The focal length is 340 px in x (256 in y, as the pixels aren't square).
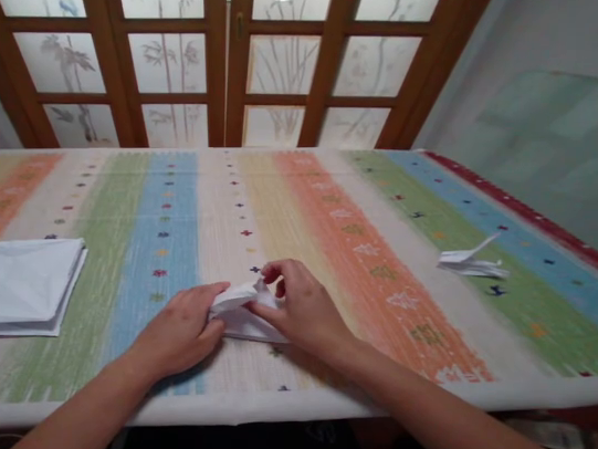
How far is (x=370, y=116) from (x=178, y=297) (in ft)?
7.844

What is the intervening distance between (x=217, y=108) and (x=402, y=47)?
41.78 inches

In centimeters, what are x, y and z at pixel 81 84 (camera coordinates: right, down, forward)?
(-123.6, -105.8, 190.5)

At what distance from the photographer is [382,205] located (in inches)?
30.80

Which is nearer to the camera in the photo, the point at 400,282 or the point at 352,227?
the point at 400,282

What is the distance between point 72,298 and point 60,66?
2144 millimetres

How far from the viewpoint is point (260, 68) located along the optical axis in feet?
7.011

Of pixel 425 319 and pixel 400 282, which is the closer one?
pixel 425 319

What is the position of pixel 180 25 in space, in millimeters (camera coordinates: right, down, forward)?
(-620, -1332, 1885)

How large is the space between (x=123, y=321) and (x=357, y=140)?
2.368 m

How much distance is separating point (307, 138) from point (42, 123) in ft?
5.729

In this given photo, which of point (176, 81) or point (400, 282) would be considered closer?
point (400, 282)

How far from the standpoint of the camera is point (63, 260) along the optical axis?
1.471 ft

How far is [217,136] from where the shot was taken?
2400mm

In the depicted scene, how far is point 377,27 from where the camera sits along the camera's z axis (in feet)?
6.964

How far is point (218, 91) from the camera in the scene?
2182 millimetres

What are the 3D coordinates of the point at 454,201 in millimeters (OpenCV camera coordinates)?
(316, -56, 842)

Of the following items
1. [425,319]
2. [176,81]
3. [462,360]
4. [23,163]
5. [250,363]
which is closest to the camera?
[250,363]

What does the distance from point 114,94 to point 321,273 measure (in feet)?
6.921

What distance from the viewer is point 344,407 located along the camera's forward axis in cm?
35.5

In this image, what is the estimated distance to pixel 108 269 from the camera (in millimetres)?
471

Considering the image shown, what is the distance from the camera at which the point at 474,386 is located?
0.405m

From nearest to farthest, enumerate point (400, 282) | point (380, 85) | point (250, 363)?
point (250, 363) < point (400, 282) < point (380, 85)
